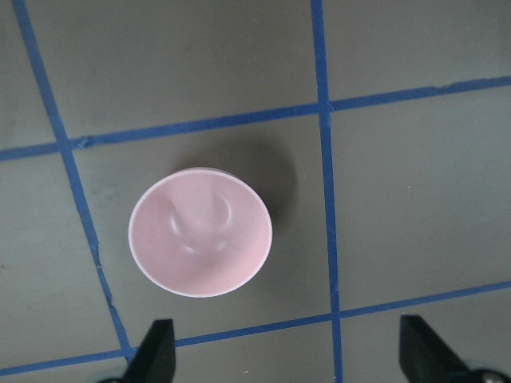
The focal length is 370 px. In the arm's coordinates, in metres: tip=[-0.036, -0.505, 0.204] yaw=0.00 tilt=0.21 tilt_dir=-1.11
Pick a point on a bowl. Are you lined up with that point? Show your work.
Bowl: at (199, 232)
Spot straight below the gripper: (253, 205)
Offset right in the picture ≈ -0.051 m
Offset up in the picture ≈ -0.039 m
Picture right, in the arm's axes = (cos(yaw), sin(yaw)) = (cos(0.00), sin(0.00)) = (1.000, 0.000)
Picture up, in the arm's axes = (-sin(yaw), cos(yaw)) = (0.000, 1.000)
Move = offset right · picture right + offset up · picture up = -0.051 · (1.000, 0.000) + (-0.039) · (0.000, 1.000) = (-0.051, -0.039) m
Goal = tip + move = (-0.036, -0.505) + (-0.051, -0.039) = (-0.087, -0.544) m
Distance to move = √((-0.051)² + (-0.039)²) = 0.064 m
Lined up (within 0.02 m)? 0.064 ≥ 0.02, so no
